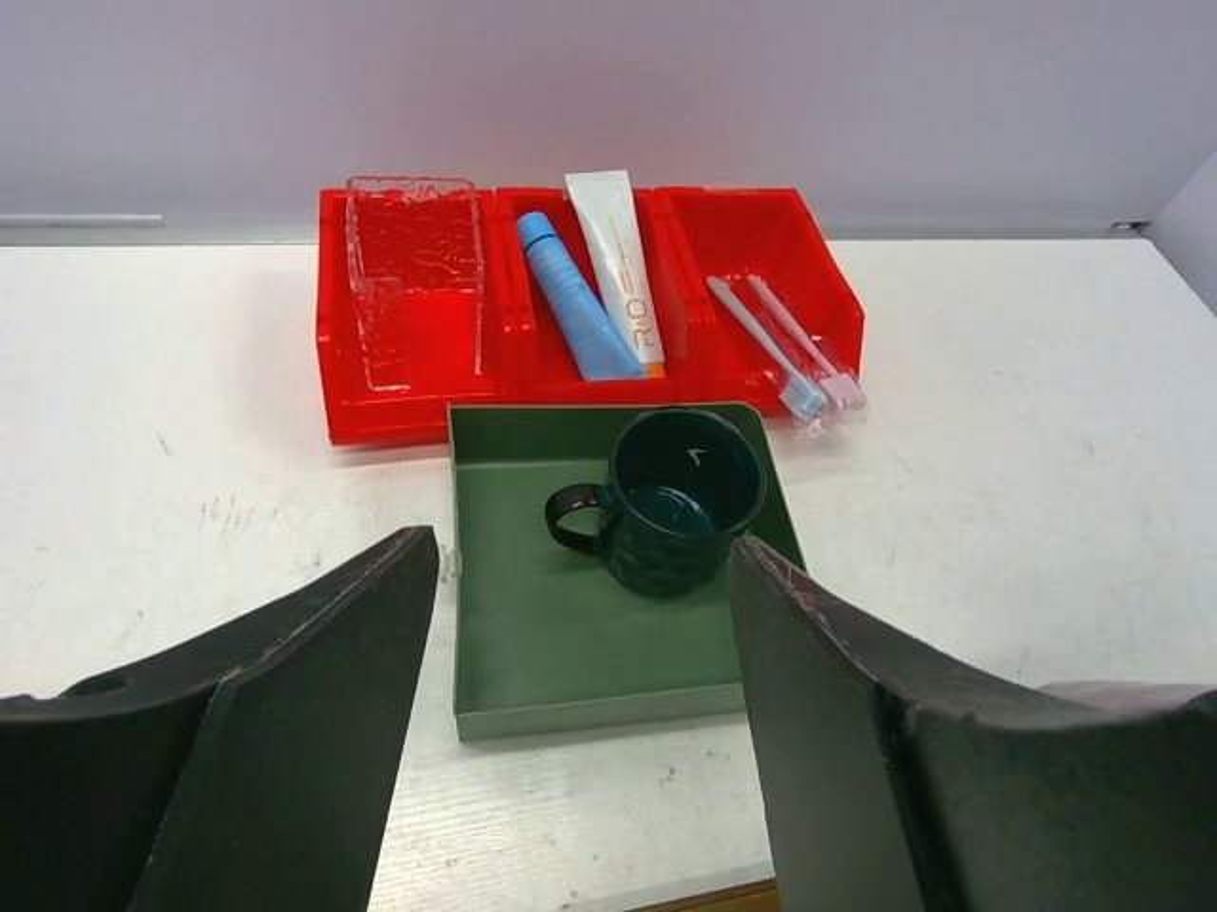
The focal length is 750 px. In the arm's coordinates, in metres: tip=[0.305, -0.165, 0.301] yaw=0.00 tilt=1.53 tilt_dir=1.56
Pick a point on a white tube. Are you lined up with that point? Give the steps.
White tube: pixel (601, 194)
Where the gripper would land if lowered vertically: (505, 831)
Gap right in the image: about 0.027 m
Gap up in the image: about 0.406 m
Image right, in the arm's axes = (cos(yaw), sin(yaw)) = (cos(0.00), sin(0.00)) = (1.000, 0.000)
Image up, in the arm's axes = (-sin(yaw), cos(yaw)) = (0.000, 1.000)
Move = gap right * image right + gap up * image up = 0.027 * (1.000, 0.000) + 0.406 * (0.000, 1.000) = (0.027, 0.406) m
Target = tip + move = (0.305, -0.165) + (0.027, 0.406) = (0.332, 0.241) m
Distance to move = sqrt(0.027^2 + 0.406^2) = 0.407 m
Lined up (within 0.02 m)? 0.407 >= 0.02, so no
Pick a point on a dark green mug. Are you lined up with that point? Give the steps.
Dark green mug: pixel (681, 494)
Where the gripper would land if lowered vertically: (505, 831)
Gap right in the image: about 0.095 m
Gap up in the image: about 0.202 m
Image right, in the arm's axes = (cos(yaw), sin(yaw)) = (cos(0.00), sin(0.00)) = (1.000, 0.000)
Image up, in the arm's axes = (-sin(yaw), cos(yaw)) = (0.000, 1.000)
Move = gap right * image right + gap up * image up = 0.095 * (1.000, 0.000) + 0.202 * (0.000, 1.000) = (0.095, 0.202) m
Target = tip + move = (0.305, -0.165) + (0.095, 0.202) = (0.400, 0.037) m
Distance to move = sqrt(0.095^2 + 0.202^2) = 0.223 m
Lined up (within 0.02 m)? 0.223 >= 0.02, so no
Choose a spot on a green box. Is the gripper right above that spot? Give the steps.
Green box: pixel (563, 650)
Where the gripper would land if lowered vertically: (505, 831)
Gap right in the image: about 0.025 m
Gap up in the image: about 0.097 m
Image right, in the arm's axes = (cos(yaw), sin(yaw)) = (cos(0.00), sin(0.00)) = (1.000, 0.000)
Image up, in the arm's axes = (-sin(yaw), cos(yaw)) = (0.000, 1.000)
Move = gap right * image right + gap up * image up = 0.025 * (1.000, 0.000) + 0.097 * (0.000, 1.000) = (0.025, 0.097) m
Target = tip + move = (0.305, -0.165) + (0.025, 0.097) = (0.330, -0.068) m
Distance to move = sqrt(0.025^2 + 0.097^2) = 0.100 m
Lined up (within 0.02 m)? 0.100 >= 0.02, so no
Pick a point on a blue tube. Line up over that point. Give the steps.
Blue tube: pixel (598, 346)
Where the gripper would land if lowered vertically: (505, 831)
Gap right in the image: about 0.034 m
Gap up in the image: about 0.301 m
Image right, in the arm's axes = (cos(yaw), sin(yaw)) = (cos(0.00), sin(0.00)) = (1.000, 0.000)
Image up, in the arm's axes = (-sin(yaw), cos(yaw)) = (0.000, 1.000)
Move = gap right * image right + gap up * image up = 0.034 * (1.000, 0.000) + 0.301 * (0.000, 1.000) = (0.034, 0.301) m
Target = tip + move = (0.305, -0.165) + (0.034, 0.301) = (0.339, 0.136) m
Distance to move = sqrt(0.034^2 + 0.301^2) = 0.303 m
Already lined up (within 0.02 m)? 0.303 >= 0.02, so no
